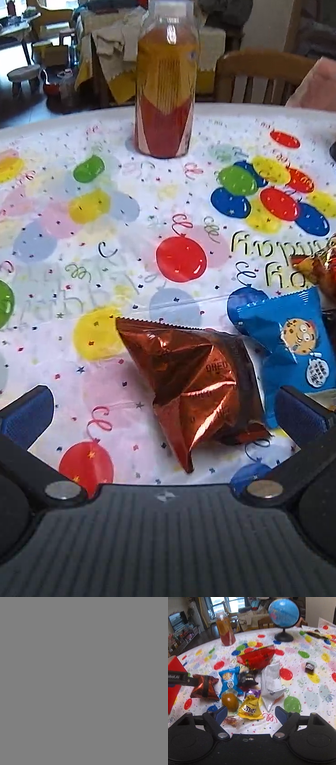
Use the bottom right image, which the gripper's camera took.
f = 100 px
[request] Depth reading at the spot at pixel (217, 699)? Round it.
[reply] About 25 centimeters.
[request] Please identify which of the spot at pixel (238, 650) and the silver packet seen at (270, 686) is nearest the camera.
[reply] The silver packet seen at (270, 686).
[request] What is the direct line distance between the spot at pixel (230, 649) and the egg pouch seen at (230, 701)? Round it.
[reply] About 29 centimeters.
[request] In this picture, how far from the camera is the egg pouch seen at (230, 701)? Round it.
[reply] About 21 centimeters.
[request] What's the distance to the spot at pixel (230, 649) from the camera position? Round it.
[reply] About 43 centimeters.
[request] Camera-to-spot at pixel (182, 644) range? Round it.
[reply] About 239 centimeters.
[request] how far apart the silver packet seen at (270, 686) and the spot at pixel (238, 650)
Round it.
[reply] About 26 centimeters.
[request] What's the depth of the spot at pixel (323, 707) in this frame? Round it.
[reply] About 19 centimeters.
